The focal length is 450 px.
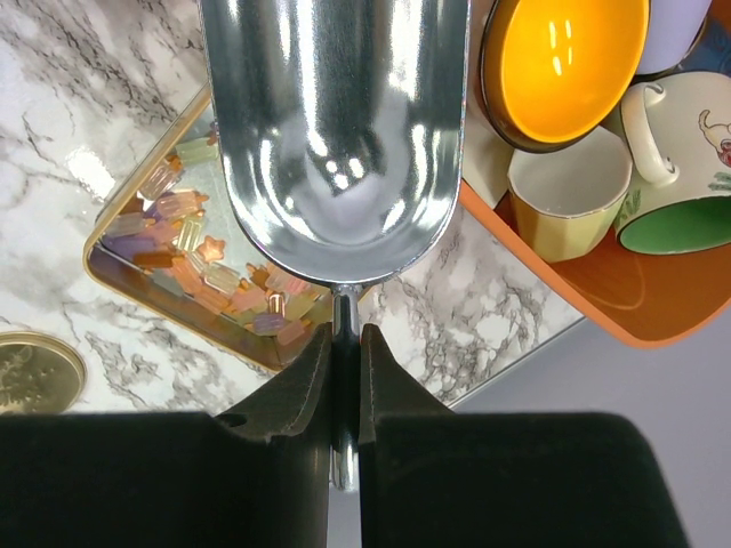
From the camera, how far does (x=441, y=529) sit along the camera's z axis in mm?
29

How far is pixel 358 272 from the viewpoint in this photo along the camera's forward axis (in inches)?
4.69

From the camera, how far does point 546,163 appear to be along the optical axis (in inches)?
13.46

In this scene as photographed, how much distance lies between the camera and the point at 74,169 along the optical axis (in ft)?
0.99

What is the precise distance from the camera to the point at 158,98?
0.980 feet

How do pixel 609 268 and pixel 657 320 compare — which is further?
pixel 609 268

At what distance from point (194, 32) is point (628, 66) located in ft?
0.94

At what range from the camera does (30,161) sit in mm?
291

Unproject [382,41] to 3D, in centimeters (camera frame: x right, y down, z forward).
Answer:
(0.3, -5.2, 9.9)

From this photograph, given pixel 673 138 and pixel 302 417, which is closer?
pixel 302 417

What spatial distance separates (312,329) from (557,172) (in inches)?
9.38

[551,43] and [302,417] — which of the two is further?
[551,43]

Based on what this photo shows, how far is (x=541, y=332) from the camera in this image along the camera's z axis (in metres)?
0.56

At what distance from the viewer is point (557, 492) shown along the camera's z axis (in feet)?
0.10

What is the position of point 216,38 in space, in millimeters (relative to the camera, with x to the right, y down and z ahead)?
(-34, -53, 98)

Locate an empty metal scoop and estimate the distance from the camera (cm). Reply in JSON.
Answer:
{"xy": [336, 137], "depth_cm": 10.6}

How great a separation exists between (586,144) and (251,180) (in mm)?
299
